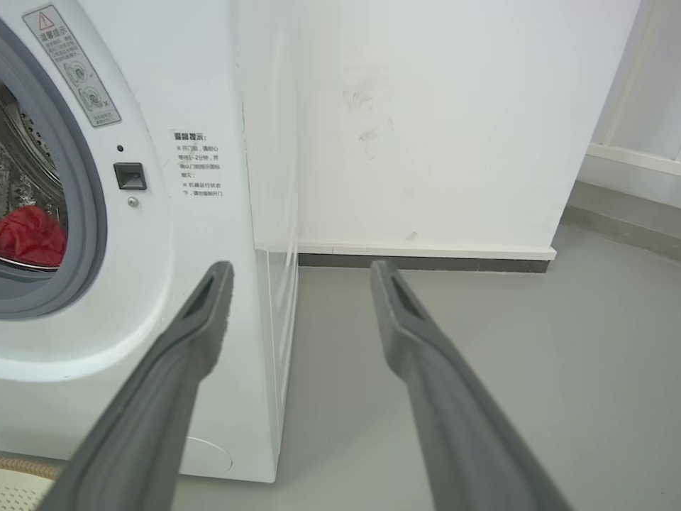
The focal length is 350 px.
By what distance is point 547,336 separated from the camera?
819mm

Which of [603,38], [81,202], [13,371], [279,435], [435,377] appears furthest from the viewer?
[603,38]

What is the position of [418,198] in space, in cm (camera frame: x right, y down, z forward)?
(19.2, -14.5, 91.5)

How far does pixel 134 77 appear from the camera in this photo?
20.8 cm

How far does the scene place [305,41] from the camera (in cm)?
71.5

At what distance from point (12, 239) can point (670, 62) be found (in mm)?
1730

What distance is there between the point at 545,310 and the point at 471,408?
95.0 centimetres

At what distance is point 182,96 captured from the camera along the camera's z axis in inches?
8.53

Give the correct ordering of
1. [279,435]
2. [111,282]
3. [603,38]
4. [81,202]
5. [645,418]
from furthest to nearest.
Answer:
1. [603,38]
2. [645,418]
3. [279,435]
4. [111,282]
5. [81,202]

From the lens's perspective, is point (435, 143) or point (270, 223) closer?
point (270, 223)

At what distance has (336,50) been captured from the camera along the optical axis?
740 mm

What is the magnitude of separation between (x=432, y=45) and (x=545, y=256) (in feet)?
2.019

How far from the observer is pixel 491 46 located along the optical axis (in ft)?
2.439

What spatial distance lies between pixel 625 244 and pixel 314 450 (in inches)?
46.07

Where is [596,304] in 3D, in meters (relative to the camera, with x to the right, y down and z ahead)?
(0.622, 0.118, 0.924)

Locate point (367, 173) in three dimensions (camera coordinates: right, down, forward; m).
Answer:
(0.063, -0.204, 0.883)

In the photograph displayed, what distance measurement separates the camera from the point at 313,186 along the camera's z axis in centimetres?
89.9

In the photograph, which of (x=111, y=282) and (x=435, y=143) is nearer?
(x=111, y=282)

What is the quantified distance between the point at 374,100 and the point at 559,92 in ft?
1.283

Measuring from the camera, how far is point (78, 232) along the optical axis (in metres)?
0.285

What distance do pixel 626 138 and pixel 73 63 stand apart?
1.614 meters

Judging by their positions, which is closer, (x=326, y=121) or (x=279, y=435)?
(x=279, y=435)

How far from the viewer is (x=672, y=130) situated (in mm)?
1216
